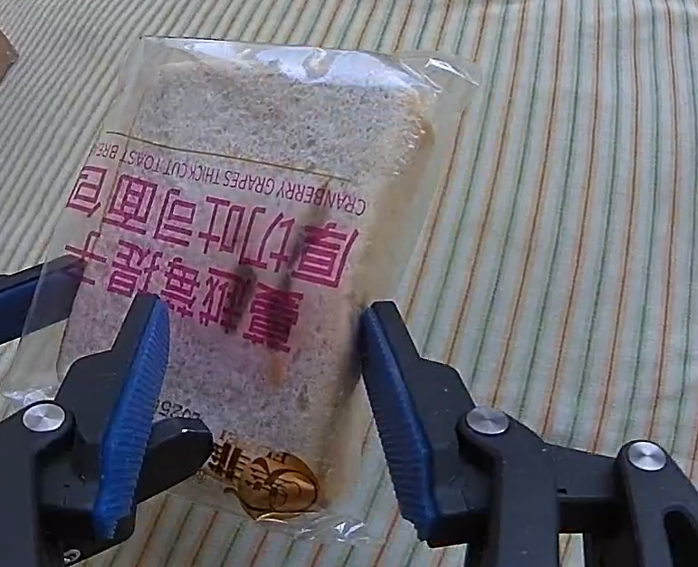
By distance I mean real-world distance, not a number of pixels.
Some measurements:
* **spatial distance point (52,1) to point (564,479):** 41 cm
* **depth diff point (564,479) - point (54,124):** -19 cm
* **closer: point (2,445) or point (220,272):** point (2,445)
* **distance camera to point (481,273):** 19 cm
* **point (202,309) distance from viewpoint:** 12 cm
